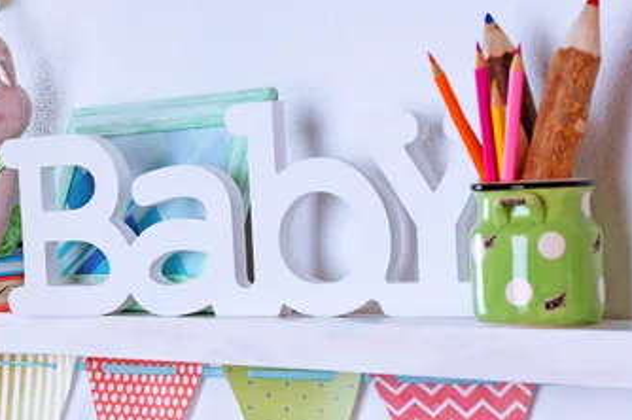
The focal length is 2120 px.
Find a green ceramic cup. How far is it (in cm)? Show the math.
Pixel: (538, 254)
Opposite edges: (523, 182), (551, 324)
Apparent size = √((551 − 523)² + (324 − 182)²) = 145 px
Actual size ≈ 8.8 cm
Distance = focal length × actual size ÷ apparent size = 2120 × 8.8 ÷ 145 = 128.7 cm
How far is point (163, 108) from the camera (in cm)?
153.1
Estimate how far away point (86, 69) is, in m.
1.63
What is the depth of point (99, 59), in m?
1.62
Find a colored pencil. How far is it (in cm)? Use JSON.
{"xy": [566, 99], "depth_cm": 129.7}
